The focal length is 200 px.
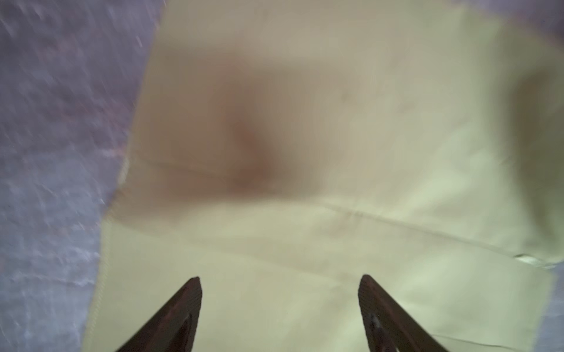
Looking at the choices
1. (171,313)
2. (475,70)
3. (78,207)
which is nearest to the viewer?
(171,313)

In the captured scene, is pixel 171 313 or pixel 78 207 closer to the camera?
pixel 171 313

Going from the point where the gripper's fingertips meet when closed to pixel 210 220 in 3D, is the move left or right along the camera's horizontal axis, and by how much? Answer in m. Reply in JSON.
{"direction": "left", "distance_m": 0.060}

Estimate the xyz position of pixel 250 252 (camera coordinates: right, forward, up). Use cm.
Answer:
(-2.6, 17.3, -6.4)

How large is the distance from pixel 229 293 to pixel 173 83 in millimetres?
175

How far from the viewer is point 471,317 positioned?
0.618 ft

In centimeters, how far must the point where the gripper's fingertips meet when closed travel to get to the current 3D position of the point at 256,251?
8.2

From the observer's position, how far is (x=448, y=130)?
0.601 feet

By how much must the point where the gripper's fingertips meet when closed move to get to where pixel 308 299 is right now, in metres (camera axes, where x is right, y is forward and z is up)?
(0.025, 0.081, -0.054)

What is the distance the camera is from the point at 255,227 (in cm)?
17.3

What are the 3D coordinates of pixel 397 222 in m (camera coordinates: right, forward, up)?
(0.107, 0.181, -0.041)

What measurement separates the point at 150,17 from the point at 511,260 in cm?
38.8

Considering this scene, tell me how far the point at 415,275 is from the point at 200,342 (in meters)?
0.200

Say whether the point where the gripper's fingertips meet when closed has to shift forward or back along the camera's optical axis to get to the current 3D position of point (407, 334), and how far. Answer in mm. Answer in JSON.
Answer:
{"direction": "back", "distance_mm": 33}

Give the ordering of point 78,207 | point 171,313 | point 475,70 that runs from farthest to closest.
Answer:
point 475,70 → point 78,207 → point 171,313

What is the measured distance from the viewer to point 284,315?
0.574 ft

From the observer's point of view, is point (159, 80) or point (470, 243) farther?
point (470, 243)

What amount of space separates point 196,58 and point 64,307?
0.223 meters

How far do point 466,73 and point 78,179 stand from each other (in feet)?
1.159

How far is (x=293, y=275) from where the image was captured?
0.175 m

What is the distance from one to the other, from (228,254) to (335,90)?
164 millimetres

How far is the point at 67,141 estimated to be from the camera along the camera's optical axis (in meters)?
0.161

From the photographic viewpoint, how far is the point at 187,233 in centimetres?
16.9

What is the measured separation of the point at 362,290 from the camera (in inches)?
3.59

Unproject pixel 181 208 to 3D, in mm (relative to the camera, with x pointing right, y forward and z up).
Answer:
(-84, 169, -27)

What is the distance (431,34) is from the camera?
0.181 m

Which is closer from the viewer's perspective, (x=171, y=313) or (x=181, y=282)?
(x=171, y=313)
